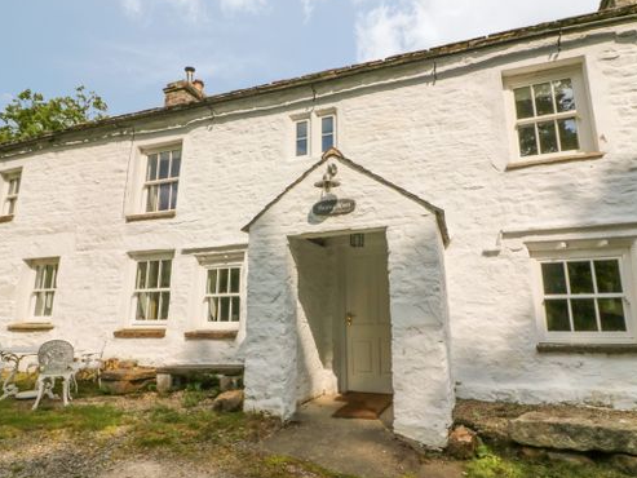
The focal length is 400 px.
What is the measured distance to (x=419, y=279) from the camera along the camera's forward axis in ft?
16.7

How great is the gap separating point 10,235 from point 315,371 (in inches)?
361

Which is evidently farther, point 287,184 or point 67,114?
point 67,114

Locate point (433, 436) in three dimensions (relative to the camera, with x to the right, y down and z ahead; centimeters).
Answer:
(135, 231, 471)

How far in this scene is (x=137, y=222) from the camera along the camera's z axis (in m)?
9.24

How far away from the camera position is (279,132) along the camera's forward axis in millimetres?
8489

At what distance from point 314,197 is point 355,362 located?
3.34 m

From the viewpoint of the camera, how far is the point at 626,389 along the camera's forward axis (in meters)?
5.46

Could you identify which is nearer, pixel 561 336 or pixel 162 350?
pixel 561 336

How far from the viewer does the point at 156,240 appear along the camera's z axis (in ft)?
29.3

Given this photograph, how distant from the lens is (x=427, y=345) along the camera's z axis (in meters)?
4.89

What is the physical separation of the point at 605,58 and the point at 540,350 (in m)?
4.80

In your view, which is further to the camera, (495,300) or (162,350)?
(162,350)

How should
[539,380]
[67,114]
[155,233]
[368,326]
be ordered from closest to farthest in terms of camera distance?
[539,380] < [368,326] < [155,233] < [67,114]

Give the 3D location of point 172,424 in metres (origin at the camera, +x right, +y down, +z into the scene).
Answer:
(-2.08, 2.64, 5.68)

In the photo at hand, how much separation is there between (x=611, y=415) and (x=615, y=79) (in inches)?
199

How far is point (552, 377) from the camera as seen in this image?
5.80m

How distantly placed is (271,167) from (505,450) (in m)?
6.27

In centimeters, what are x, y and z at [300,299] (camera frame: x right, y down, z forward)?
(-28, 93, 617)

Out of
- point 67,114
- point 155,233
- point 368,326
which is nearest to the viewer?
point 368,326

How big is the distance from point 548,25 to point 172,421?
8.68 metres

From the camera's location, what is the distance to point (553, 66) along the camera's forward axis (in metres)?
6.77

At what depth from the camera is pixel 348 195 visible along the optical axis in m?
5.69
